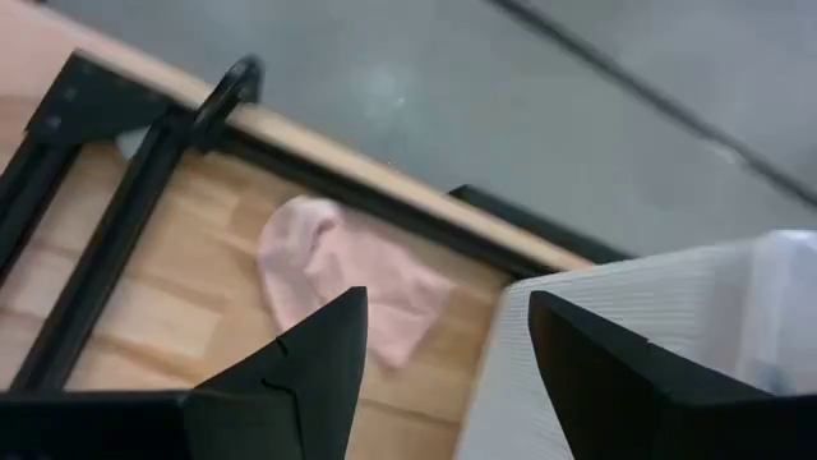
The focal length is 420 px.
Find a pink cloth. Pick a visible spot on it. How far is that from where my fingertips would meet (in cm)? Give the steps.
Where the fingertips would meet: pixel (450, 305), depth ~ 11.0 cm
Pink cloth: pixel (324, 254), depth ~ 32.1 cm
Forward = object depth - fingertip depth = 32.1 - 11.0 = 21.1 cm
Right of the fingertips ~ -7.8 cm
Down from the fingertips ~ -0.3 cm
Distance = sqrt(forward**2 + right**2 + down**2) = sqrt(21.1**2 + (-7.8)**2 + (-0.3)**2) = 22.5 cm
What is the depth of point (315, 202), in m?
0.320
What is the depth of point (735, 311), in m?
0.179
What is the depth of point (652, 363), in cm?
6.6
